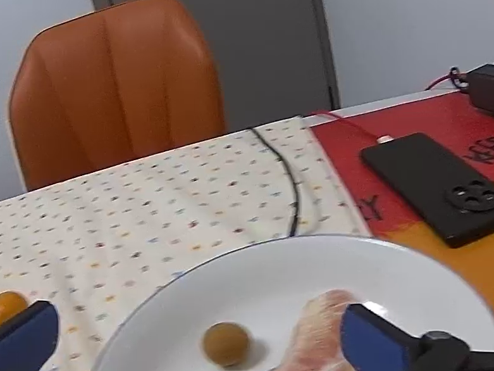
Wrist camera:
Query: In this photo, which way should my eyes move to go from the black phone to the brown fruit located at (226, 344), left or right?
Result: left
Query: If a tape measure were stretched from the brown fruit located at (226, 344) to the peeled pomelo segment, which way would it unroll in the image, right or left?
Result: right
Query: If you ran a tape measure from the lens to each object, which of the black phone or the peeled pomelo segment would give the larger reading?
Result: the black phone
Query: If I poke the black phone on its right side, will it slide toward the centre of the photo?
Result: yes
Query: If you pan a magnifier upward starting at the photo's bottom edge, which of the brown fruit located at (226, 344) or the black phone does it pass over first?
Result: the brown fruit
Query: Is a small cleared corner of the counter enough for the brown fruit located at (226, 344) if it's enough for the black phone?
Result: yes
